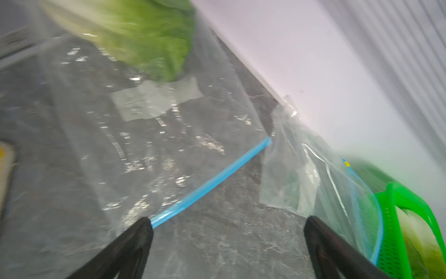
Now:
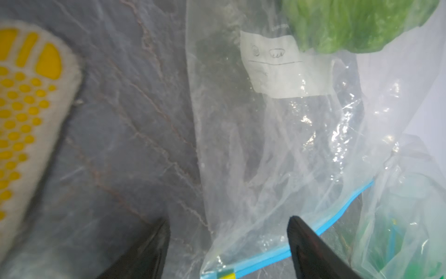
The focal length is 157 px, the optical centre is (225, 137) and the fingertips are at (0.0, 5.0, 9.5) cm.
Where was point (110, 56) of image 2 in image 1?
[29, 139]
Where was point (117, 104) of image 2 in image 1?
[37, 158]
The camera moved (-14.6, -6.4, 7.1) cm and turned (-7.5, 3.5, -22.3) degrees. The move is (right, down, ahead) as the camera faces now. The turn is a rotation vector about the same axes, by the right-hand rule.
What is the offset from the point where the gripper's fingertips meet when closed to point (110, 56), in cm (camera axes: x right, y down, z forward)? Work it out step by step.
Match in image 1: (29, 139)
Lens distortion: small
With the camera's turn undone = (29, 139) rotated by (7.5, -3.5, 22.3) degrees = (14, 32)
Shift in x = 14 - 110 = -96 px
Pixels from centre = 14 - 225 = -211 px
Depth = (focal length * move right - pixels from centre * move ahead) / shift = (157 * (-14.6) - (-211) * 7.1) / (-96) = (-2292.2 - (-1498.1)) / (-96) = -794.1 / (-96) = 8.3 cm
Right of the camera: about -6.2 cm
Down from the camera: about -4.0 cm
From the fingertips = (right, down, depth) - fingertips = (-6.2, -4.0, 8.3) - (0.0, 5.0, 9.5) = (-6.2, -9.0, -1.2) cm
If I closed now, would that point be between the fingertips? no
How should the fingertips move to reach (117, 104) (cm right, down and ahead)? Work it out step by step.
Match in image 1: (37, 158)
Lens distortion: small
With the camera's turn undone = (37, 158) rotated by (7.5, -3.5, 22.3) degrees = (18, 56)
Shift in x = 18 - 117 = -99 px
Pixels from centre = 18 - 225 = -207 px
Depth = (focal length * move right - pixels from centre * move ahead) / shift = (157 * (-14.6) - (-207) * 7.1) / (-99) = (-2292.2 - (-1469.7)) / (-99) = -822.5 / (-99) = 8.3 cm
Right of the camera = (x - centre x) * depth / focal length = (117 - 225) * 8.3 / 157 = -5.7 cm
Down from the camera = (y - centre y) * depth / focal length = (104 - 137) * 8.3 / 157 = -1.7 cm
From the fingertips = (right, down, depth) - fingertips = (-5.7, -1.7, 8.3) - (0.0, 5.0, 9.5) = (-5.7, -6.7, -1.2) cm
If I closed now, would that point be between the fingertips? no
